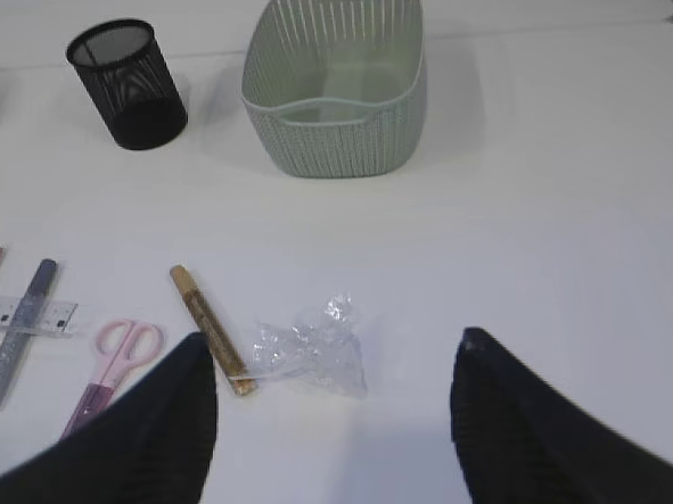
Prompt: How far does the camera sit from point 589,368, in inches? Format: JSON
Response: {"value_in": 14.6}

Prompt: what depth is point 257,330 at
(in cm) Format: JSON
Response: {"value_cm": 41.9}

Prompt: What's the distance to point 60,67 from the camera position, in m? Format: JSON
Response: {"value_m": 0.691}

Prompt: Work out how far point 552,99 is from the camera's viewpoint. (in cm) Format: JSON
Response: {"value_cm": 53.7}

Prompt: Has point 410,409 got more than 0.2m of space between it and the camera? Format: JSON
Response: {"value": true}

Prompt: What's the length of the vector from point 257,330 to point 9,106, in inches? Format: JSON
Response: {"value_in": 18.0}

